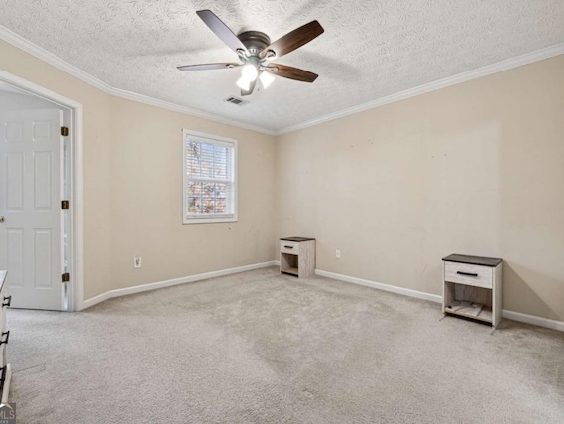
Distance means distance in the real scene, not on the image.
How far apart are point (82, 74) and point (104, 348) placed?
277cm

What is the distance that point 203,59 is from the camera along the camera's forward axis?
2733 mm

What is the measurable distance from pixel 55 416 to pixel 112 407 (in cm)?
28

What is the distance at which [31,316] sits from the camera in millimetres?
2780

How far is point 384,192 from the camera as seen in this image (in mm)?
3856

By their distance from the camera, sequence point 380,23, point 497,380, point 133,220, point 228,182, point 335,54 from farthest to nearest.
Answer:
point 228,182 > point 133,220 > point 335,54 > point 380,23 > point 497,380

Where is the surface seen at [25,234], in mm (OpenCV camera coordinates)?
(-2820, 251, 2965)

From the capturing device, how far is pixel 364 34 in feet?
7.79

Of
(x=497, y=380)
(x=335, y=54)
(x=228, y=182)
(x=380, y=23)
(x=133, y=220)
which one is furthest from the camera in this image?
(x=228, y=182)

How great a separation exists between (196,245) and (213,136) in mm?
1744

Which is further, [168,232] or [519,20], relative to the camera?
[168,232]

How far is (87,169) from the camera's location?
10.1 feet

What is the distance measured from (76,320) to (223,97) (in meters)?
3.04

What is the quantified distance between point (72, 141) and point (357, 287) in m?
3.90

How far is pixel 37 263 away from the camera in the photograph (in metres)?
2.97

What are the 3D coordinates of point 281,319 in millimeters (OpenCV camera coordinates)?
(-16, 1075, 2830)

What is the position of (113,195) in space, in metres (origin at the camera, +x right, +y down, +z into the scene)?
(-2.11, -0.21, 3.42)

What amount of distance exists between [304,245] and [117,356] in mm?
2973

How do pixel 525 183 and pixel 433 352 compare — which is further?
pixel 525 183

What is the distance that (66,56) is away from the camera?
103 inches

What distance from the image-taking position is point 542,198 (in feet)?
8.99

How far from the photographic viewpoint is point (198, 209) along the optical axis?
438 cm

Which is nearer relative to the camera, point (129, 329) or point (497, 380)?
point (497, 380)
